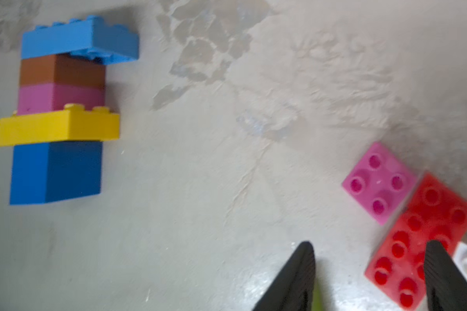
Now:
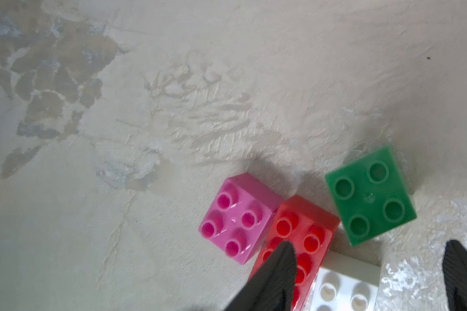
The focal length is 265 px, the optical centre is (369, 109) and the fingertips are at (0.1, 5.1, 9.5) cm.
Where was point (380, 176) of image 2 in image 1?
out of view
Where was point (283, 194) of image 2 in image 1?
[415, 168]
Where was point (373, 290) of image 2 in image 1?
out of view
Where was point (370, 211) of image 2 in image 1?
out of view
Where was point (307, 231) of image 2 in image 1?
[454, 203]
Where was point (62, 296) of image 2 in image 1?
[192, 223]
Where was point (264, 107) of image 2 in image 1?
[404, 82]
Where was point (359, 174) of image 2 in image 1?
out of view
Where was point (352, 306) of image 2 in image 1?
out of view
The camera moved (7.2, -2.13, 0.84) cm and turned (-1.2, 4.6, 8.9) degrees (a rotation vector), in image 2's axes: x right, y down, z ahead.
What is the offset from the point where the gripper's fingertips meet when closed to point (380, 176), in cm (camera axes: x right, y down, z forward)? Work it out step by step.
Same point in image 1: out of view, so can't triangulate
Depth ≈ 11.6 cm
Right of the camera ≈ 0.5 cm
Down from the camera ≈ 2.7 cm
Offset = (right, down, depth) - fingertips = (0.5, 2.7, 11.6) - (0.1, 5.1, 9.5) = (0.4, -2.4, 2.1) cm
Would closing now pinch that exact spot? no
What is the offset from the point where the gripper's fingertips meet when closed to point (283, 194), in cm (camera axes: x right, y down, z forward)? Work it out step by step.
Same point in image 1: (415, 168)
Lens distortion: small
With the camera's turn undone = (415, 168) rotated by (1.2, -4.6, -8.9) degrees = (401, 156)
Shift in x = 401 - 283 = 118 px
Pixels from centre = 401 - 369 = 32 px
Depth = (focal length × move right - pixels from centre × move ahead) / shift = (265 × 7.2 - 32 × 0.84) / 118 = (1908 - 26.88) / 118 = 1881.12 / 118 = 15.9 cm
Right of the camera ≈ -5.1 cm
Down from the camera ≈ 4.7 cm
Offset = (right, down, depth) - fingertips = (-5.1, 4.7, 15.9) - (0.1, 5.1, 9.5) = (-5.2, -0.4, 6.4) cm
Would closing now pinch that exact spot? no
